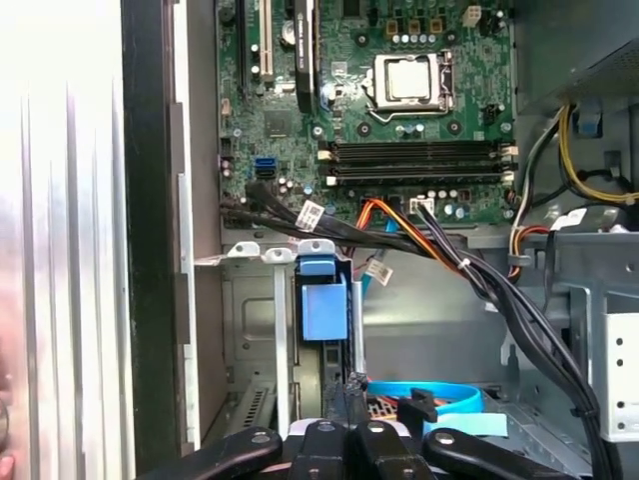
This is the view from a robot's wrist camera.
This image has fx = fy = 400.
nearer of the disk at (321, 301) and the spot at pixel (211, 331): the disk at (321, 301)
viewer distance to the spot at pixel (363, 441): 4.2 inches
depth reading for the spot at pixel (369, 169): 12.6 inches
